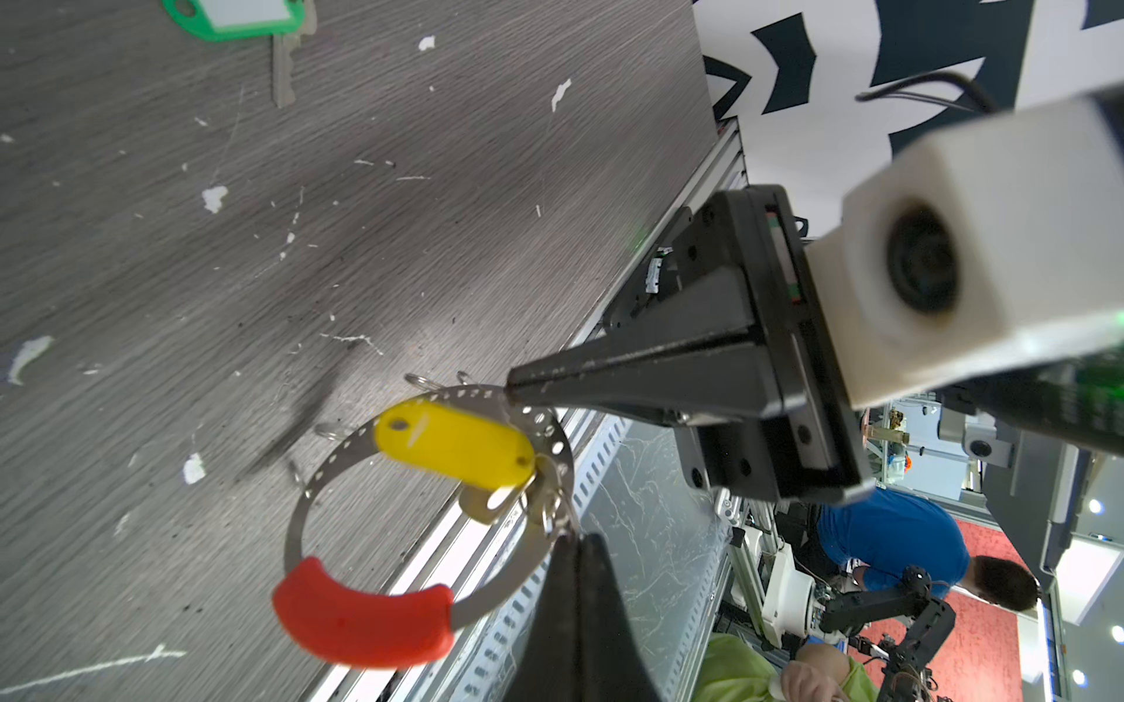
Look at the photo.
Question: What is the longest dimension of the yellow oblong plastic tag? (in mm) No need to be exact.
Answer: 48 millimeters

